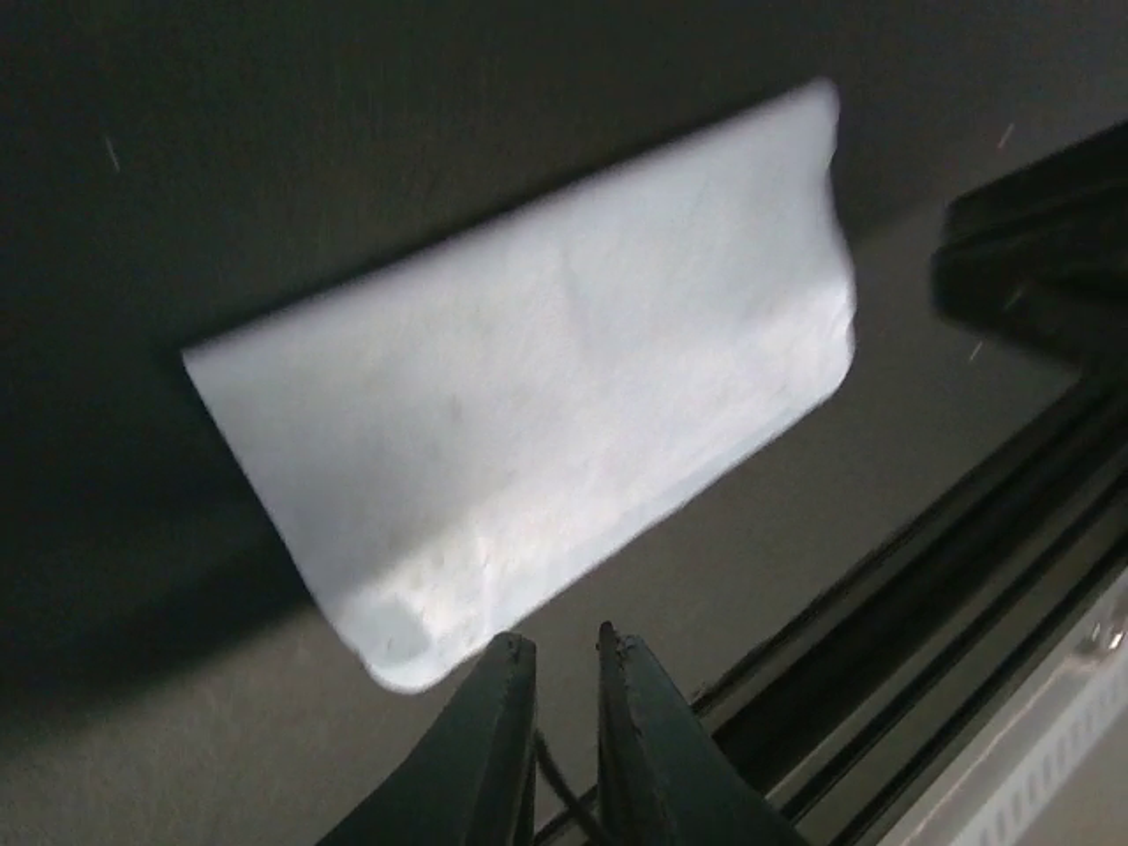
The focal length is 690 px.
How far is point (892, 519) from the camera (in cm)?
19.8
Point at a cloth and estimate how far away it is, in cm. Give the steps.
Location: (529, 423)
Edge pixels: (505, 217), (640, 533)
Span in the image = sqrt((640 - 505)^2 + (533 - 217)^2) = 344 px
True span ≈ 7.1 cm
Distance = focal length * true span / span in the image = 690 * 7.1 / 344 = 14.2 cm
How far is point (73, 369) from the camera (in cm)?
9.3
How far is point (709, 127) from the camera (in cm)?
14.0
